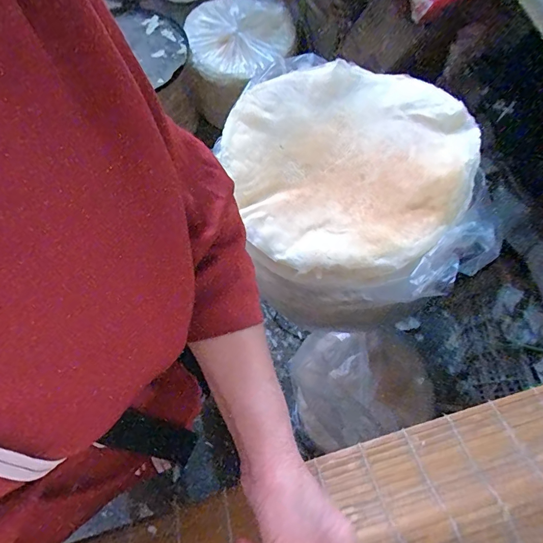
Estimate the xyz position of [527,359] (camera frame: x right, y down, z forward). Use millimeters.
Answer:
(617, 213, 942)

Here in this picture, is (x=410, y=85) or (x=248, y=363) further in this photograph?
(x=410, y=85)

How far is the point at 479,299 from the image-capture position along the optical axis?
1051mm

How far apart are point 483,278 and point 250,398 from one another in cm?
93.1

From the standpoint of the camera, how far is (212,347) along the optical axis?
30.1cm

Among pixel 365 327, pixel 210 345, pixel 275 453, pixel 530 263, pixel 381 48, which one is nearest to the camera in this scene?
pixel 275 453

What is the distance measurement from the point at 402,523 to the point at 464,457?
94 mm

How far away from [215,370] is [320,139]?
454 mm

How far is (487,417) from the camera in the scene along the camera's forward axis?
16.12 inches

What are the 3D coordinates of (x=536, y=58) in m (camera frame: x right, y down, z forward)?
(0.344, -0.277, 0.509)

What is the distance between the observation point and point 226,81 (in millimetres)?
1252

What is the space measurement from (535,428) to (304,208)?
0.375 metres

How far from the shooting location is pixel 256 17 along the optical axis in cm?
126.5

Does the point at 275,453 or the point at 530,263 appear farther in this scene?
the point at 530,263

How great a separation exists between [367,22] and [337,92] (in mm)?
642

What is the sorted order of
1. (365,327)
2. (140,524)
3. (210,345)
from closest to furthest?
1. (210,345)
2. (140,524)
3. (365,327)

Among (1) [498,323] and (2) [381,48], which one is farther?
(2) [381,48]

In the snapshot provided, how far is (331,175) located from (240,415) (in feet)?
1.354

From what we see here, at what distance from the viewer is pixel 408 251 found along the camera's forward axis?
50.4cm

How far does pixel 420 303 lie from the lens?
1.186 m

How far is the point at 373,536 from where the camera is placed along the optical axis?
0.356 meters

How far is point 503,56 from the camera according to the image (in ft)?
1.825

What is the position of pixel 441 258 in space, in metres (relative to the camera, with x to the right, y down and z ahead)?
(0.218, -0.017, 0.499)
